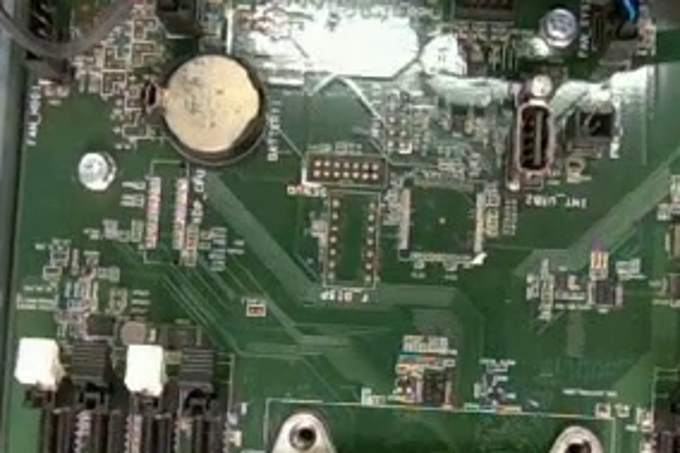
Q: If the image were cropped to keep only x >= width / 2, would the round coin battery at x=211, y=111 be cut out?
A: yes
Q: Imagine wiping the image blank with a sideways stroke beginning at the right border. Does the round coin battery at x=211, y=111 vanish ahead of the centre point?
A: no
